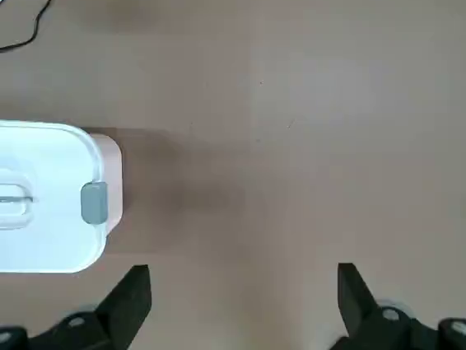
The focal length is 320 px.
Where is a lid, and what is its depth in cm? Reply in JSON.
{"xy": [53, 197], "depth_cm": 49.2}
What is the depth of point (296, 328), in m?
0.672
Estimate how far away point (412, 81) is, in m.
0.613
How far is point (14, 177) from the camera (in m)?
0.488
